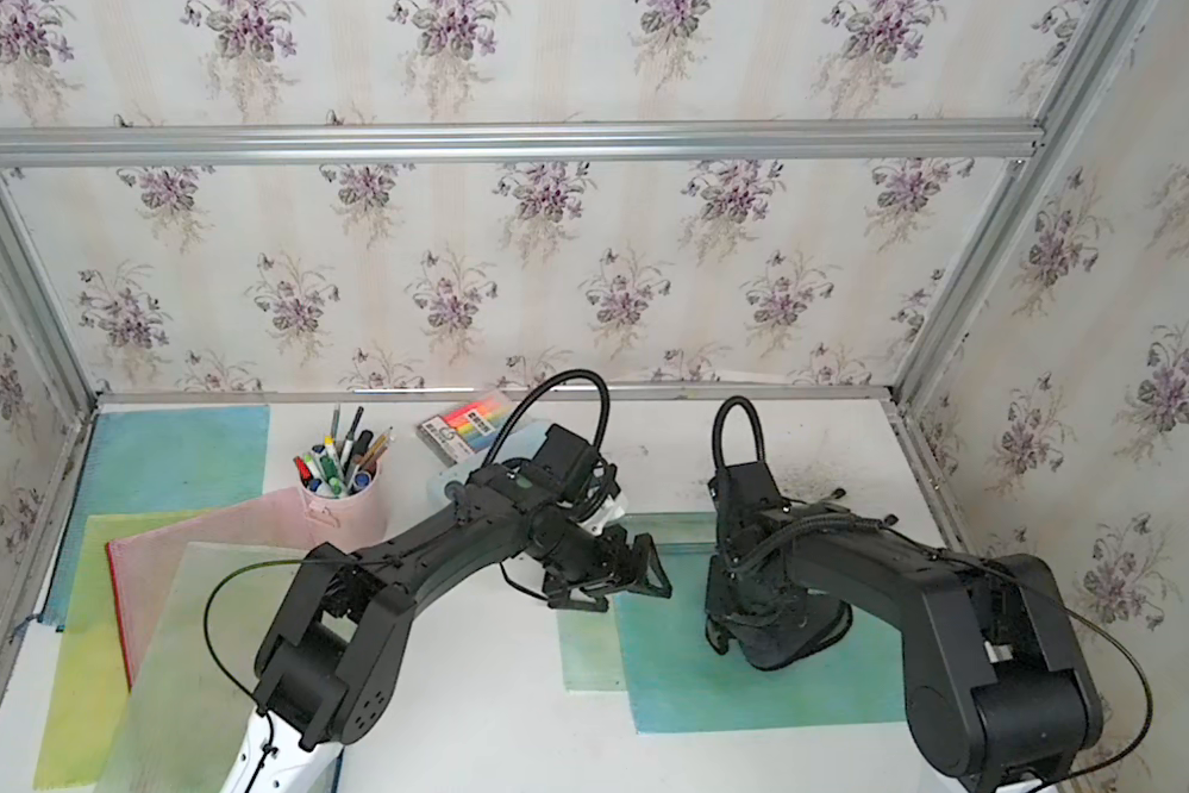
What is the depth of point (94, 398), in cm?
125.8
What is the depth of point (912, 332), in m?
1.22
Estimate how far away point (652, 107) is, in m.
0.98
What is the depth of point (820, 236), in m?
1.10
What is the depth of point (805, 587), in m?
0.71
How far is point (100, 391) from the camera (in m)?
1.26
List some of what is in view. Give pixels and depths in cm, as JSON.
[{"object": "blue mesh document bag", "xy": [136, 462], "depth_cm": 116.0}, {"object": "yellow mesh document bag", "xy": [88, 693], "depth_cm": 94.1}]
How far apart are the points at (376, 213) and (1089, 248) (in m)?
0.80
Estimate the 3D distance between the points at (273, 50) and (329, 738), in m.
0.71
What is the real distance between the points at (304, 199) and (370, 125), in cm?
13.1
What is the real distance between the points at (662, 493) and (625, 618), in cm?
19.9
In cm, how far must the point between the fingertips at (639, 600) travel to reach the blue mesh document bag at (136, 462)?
68.1
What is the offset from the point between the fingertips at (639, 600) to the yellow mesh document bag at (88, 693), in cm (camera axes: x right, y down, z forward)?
-60.4, 9.5, -3.9
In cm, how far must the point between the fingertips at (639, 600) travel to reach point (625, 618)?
4.1
